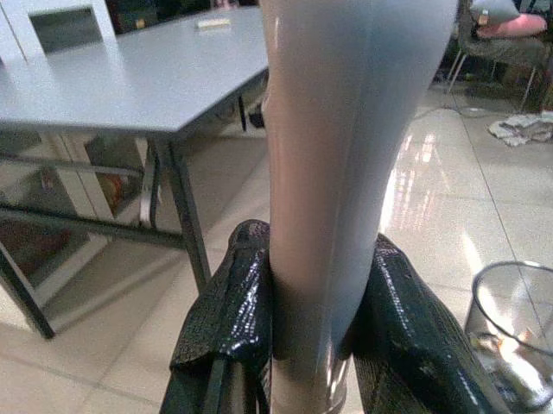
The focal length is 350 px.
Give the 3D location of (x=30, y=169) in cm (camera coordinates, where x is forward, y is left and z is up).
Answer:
(91.1, 65.4, 9.8)

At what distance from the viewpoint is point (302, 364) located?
74mm

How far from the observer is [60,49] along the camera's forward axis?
951 mm

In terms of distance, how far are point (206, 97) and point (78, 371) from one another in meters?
0.78

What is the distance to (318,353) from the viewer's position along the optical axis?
0.07m

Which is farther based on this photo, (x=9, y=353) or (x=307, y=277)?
(x=9, y=353)

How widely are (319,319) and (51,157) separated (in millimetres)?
1059

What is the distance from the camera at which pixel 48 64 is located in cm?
78.6

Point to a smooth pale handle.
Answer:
(346, 172)

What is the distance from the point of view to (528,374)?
681 mm

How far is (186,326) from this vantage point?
0.06 meters

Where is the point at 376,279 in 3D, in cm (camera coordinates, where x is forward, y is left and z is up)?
(6.4, -1.8, -1.3)

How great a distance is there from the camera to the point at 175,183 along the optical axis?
45.4 cm

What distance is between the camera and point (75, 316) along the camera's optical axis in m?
0.99

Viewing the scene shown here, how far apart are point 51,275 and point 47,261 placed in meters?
0.04

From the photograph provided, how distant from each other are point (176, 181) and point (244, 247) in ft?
1.33

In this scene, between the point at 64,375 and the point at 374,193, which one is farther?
the point at 64,375
